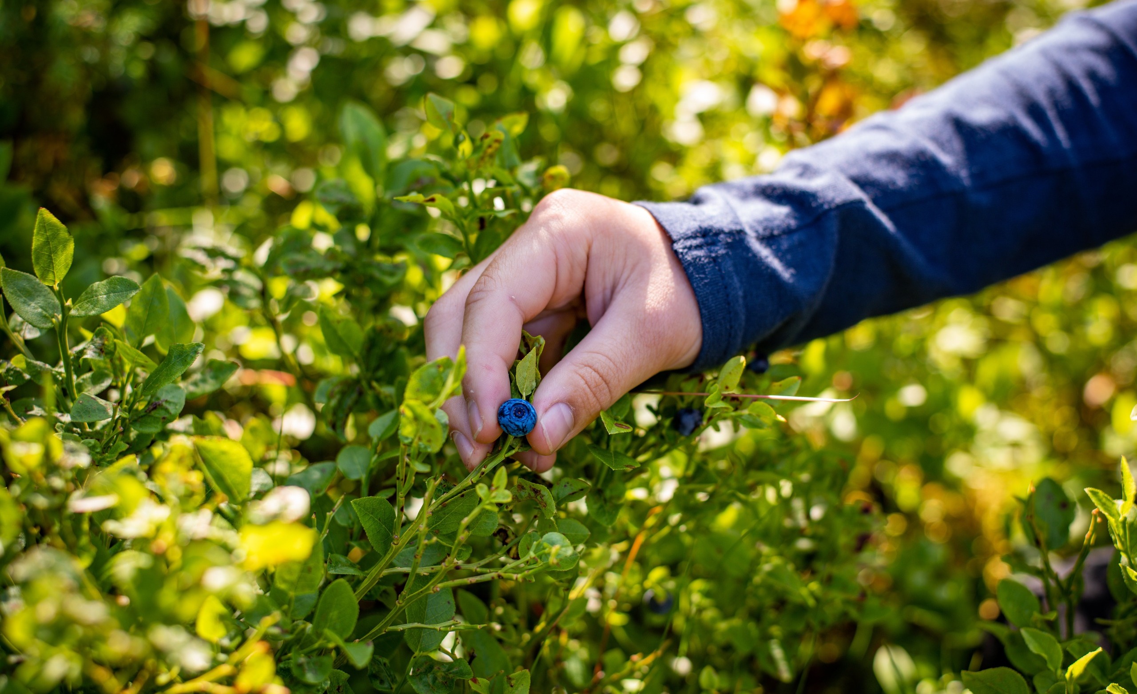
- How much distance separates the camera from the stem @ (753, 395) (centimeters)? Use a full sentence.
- The distance between the lens and the stem @ (753, 395) is 27 cm.
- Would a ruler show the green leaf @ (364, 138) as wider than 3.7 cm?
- no
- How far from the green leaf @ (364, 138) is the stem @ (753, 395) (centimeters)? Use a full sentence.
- The segment joining the stem @ (753, 395) and the green leaf @ (364, 138) has a length of 18 cm.
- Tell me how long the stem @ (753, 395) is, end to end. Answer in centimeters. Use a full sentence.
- End to end, the stem @ (753, 395) spans about 6 cm.
